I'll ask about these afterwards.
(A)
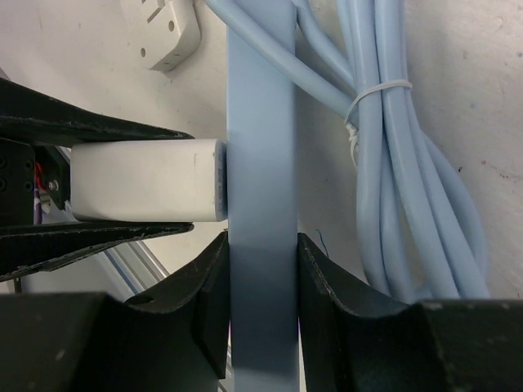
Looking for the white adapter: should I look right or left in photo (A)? Left
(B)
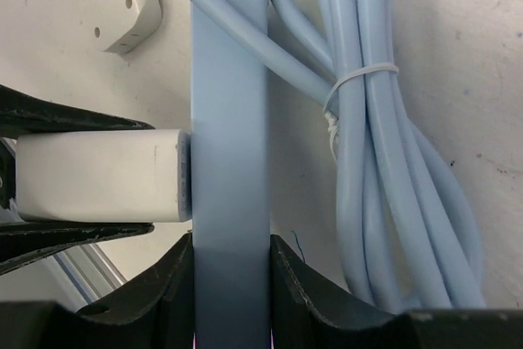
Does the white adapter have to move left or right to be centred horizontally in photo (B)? Right
